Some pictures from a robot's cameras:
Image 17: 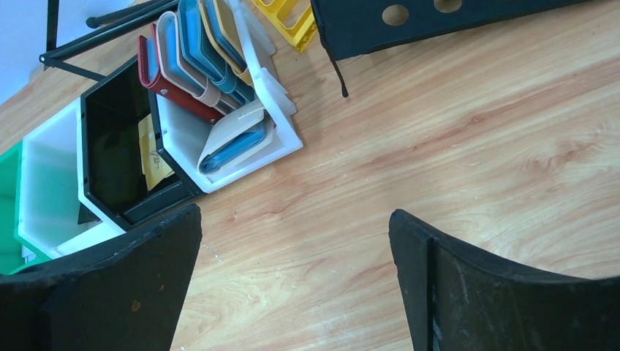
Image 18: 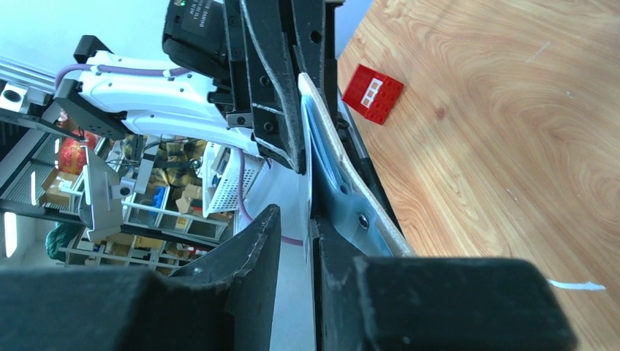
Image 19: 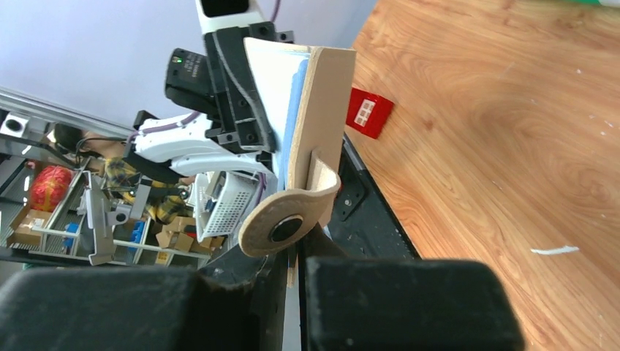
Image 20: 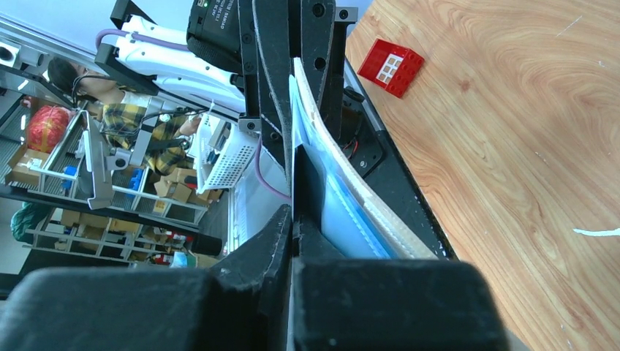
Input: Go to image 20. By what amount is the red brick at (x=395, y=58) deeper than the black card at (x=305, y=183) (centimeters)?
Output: The red brick at (x=395, y=58) is farther by 32.9 centimetres.
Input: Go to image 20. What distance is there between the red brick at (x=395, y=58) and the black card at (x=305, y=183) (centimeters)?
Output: approx 39.4 centimetres
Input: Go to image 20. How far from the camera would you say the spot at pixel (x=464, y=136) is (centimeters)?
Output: That's 35.6 centimetres.
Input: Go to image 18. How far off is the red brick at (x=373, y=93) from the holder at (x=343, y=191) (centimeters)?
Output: ~33.5 centimetres
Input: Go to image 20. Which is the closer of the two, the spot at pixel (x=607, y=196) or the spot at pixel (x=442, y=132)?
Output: Going with the spot at pixel (x=607, y=196).
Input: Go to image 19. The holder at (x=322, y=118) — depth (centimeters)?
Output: 11.9 centimetres.
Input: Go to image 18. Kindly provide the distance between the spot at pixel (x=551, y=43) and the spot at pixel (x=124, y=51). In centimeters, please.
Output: That's roughly 72.3 centimetres.
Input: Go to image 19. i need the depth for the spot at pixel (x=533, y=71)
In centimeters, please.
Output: The camera is 31.3 centimetres from the spot at pixel (x=533, y=71).
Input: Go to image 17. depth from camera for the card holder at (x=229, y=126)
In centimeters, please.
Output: Looks like 31.9 centimetres.
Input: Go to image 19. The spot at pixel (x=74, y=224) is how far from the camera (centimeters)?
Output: Estimated at 401.7 centimetres.
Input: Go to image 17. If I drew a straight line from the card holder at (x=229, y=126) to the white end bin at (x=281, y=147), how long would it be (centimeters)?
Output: Close to 6.0 centimetres.
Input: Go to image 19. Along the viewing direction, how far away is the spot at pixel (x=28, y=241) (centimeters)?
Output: Looks like 382.0 centimetres.
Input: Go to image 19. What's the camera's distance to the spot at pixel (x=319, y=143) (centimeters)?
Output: 12.3 centimetres, roughly.
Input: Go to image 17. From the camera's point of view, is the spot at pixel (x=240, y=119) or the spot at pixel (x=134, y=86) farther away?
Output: The spot at pixel (x=134, y=86) is farther.
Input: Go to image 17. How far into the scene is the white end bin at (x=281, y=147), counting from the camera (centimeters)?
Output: About 30.5 centimetres from the camera.
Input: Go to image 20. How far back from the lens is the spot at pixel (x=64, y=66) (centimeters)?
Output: It's 67.6 centimetres away.
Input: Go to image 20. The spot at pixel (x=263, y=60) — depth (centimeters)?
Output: The camera is 19.2 centimetres from the spot at pixel (x=263, y=60).
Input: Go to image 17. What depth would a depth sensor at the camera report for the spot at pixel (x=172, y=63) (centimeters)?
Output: 29.3 centimetres or so.
